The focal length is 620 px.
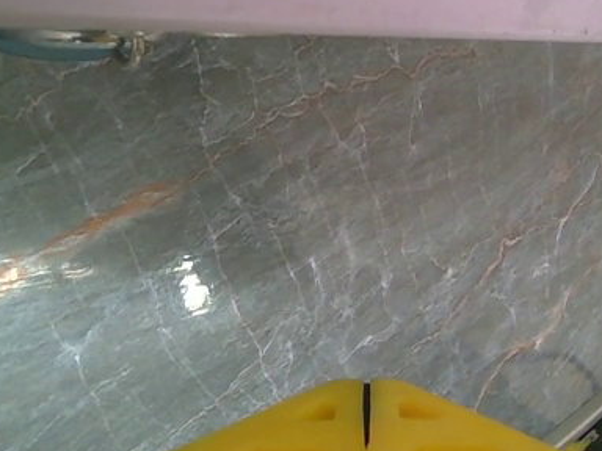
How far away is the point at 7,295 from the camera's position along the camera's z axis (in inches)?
5.08

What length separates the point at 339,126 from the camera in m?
0.169

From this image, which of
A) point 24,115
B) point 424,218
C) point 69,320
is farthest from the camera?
point 424,218

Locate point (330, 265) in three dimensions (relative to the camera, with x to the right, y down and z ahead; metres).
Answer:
(0.009, 0.012, 0.186)

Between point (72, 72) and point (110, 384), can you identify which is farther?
point (110, 384)

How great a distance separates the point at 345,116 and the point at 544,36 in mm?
86

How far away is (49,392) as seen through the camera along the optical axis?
0.469 feet

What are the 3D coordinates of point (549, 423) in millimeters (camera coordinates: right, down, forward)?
(143, 114, 351)

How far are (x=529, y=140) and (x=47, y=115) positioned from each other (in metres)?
0.178

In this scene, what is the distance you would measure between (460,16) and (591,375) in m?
0.360

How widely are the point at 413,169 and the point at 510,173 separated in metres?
0.059

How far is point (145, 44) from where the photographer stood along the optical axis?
5.00 inches

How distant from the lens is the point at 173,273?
5.99 inches

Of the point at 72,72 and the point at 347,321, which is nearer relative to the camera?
the point at 72,72

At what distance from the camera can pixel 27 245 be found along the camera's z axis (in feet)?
0.419

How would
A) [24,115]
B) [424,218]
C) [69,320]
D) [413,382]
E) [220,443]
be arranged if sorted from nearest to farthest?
[220,443], [24,115], [69,320], [424,218], [413,382]

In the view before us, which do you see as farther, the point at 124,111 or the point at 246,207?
the point at 246,207

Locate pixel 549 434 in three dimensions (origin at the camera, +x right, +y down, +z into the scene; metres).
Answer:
(0.146, 0.123, 0.357)

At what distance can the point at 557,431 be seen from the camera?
360 millimetres

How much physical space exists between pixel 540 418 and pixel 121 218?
28.4 centimetres

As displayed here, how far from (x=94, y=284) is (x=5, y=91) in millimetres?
46

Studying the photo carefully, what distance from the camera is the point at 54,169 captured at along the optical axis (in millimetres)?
125

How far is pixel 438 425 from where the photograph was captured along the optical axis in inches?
2.97
